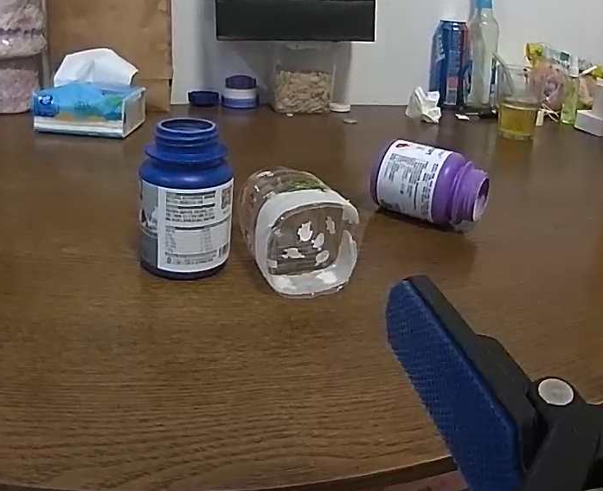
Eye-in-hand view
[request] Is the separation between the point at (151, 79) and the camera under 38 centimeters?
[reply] No
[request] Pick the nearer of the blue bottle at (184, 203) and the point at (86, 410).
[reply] The point at (86, 410)
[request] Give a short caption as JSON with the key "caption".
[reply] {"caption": "Open plastic containers on a dark wooden table, with a gripper at the lower right"}
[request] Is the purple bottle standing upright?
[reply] No, it's on its side.
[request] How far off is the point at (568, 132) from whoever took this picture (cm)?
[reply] 84.8 centimeters
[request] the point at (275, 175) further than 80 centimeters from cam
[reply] No
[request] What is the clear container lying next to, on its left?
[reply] The clear container is lying next to an upright blue bottle.
